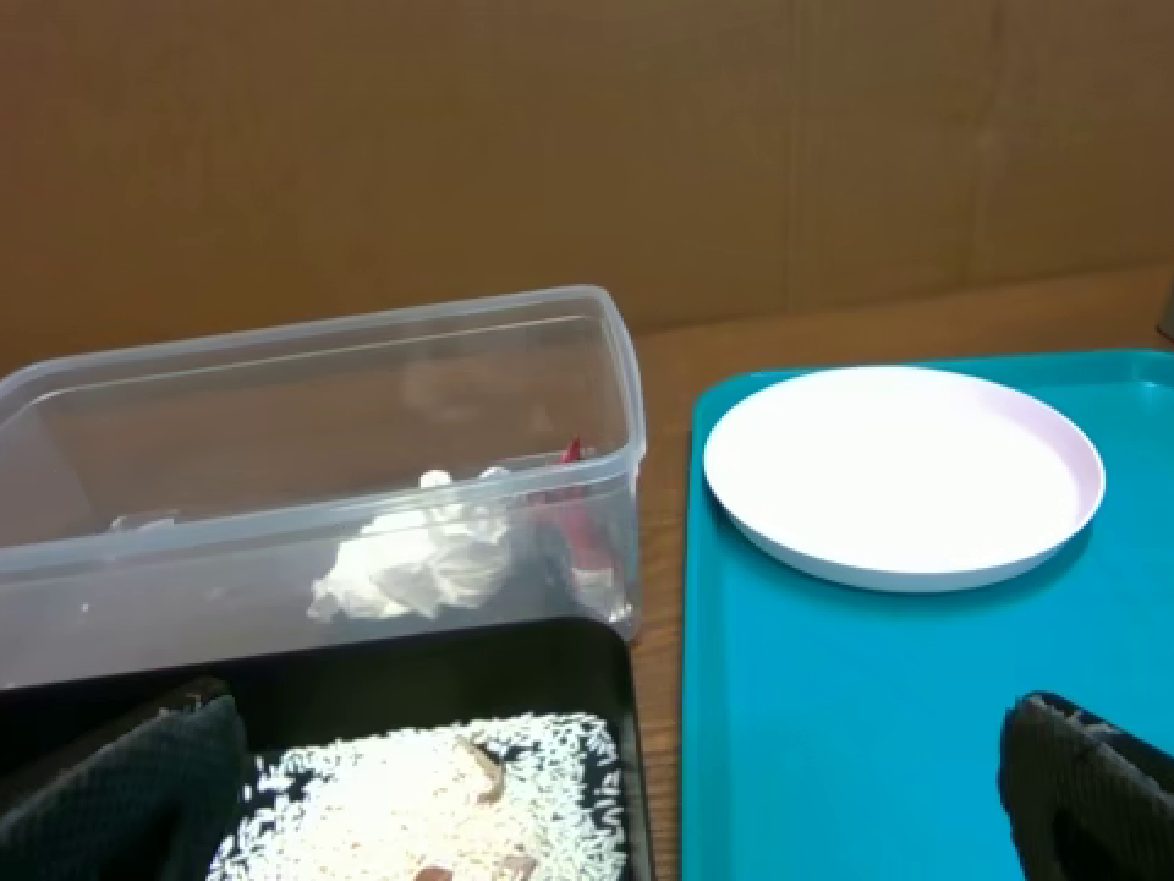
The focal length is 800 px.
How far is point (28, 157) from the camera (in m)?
0.528
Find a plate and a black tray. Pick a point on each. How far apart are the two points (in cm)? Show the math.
Plate: pixel (898, 475), depth ≈ 40.6 cm
Black tray: pixel (316, 696), depth ≈ 28.9 cm
Offset across the image ≈ 26.3 cm
Depth offset = 40.6 - 28.9 = 11.7 cm
Total distance = sqrt(offset across the image^2 + depth offset^2) = sqrt(26.3^2 + 11.7^2) = 28.8 cm
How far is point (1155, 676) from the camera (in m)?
0.288
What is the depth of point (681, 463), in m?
0.446
